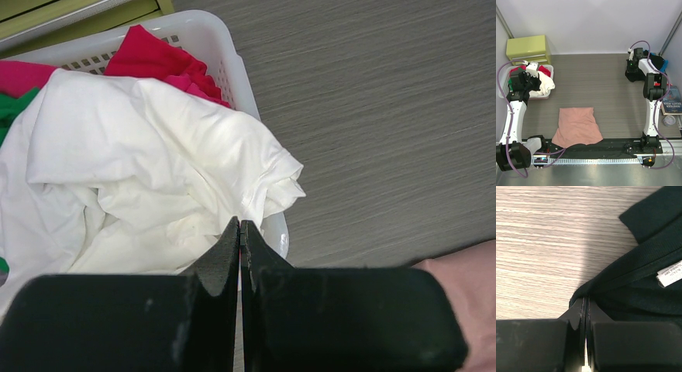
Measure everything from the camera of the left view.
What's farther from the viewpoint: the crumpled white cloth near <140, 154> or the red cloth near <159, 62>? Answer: My answer is the red cloth.
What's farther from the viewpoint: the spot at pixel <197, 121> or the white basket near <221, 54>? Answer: My answer is the white basket near <221, 54>.
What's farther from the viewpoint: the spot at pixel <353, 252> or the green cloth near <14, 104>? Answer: My answer is the spot at pixel <353, 252>.
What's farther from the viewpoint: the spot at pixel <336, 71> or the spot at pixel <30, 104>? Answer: My answer is the spot at pixel <336, 71>.
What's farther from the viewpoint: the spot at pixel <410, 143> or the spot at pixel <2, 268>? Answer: My answer is the spot at pixel <410, 143>.
